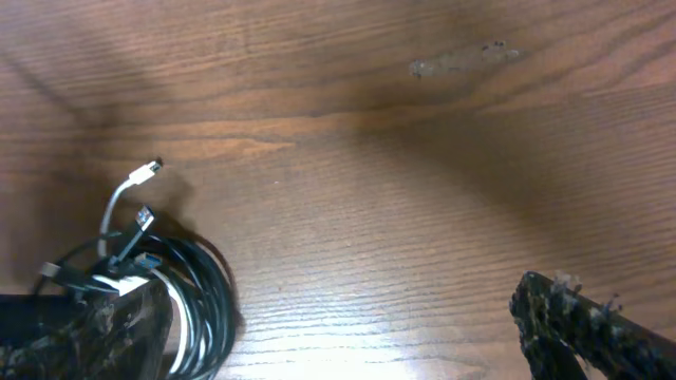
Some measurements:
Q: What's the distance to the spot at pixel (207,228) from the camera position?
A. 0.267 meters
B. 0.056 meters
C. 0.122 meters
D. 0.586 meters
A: A. 0.267 meters
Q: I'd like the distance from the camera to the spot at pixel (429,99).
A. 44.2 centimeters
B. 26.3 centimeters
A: B. 26.3 centimeters
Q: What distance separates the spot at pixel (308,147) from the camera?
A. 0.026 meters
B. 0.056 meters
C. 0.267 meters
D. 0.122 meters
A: C. 0.267 meters
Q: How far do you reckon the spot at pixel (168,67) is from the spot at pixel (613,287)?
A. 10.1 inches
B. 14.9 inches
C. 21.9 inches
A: B. 14.9 inches
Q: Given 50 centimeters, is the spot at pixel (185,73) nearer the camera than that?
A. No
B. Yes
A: B. Yes
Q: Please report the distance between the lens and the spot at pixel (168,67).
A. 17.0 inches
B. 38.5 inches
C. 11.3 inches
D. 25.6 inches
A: C. 11.3 inches
